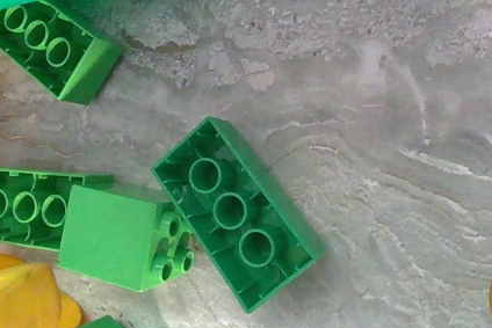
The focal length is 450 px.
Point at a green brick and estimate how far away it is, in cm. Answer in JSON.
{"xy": [51, 42], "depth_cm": 19.8}
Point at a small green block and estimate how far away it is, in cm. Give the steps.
Pixel: (125, 235)
Endpoints: (65, 224), (189, 249)
Size in pixels = sqrt((189 - 65)^2 + (249 - 224)^2) = 126 px
Actual size: about 4.8 cm
Distance = focal length * actual size / size in pixels = 450 * 4.8 / 126 = 17.1 cm
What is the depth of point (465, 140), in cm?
16.1
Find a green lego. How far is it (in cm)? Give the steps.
Pixel: (17, 206)
Endpoints: (35, 247), (40, 172)
Size in pixels = sqrt((40 - 35)^2 + (247 - 172)^2) = 75 px
Actual size: about 3.1 cm
Distance = focal length * actual size / size in pixels = 450 * 3.1 / 75 = 18.6 cm
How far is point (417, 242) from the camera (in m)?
0.162
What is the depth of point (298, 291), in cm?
17.3
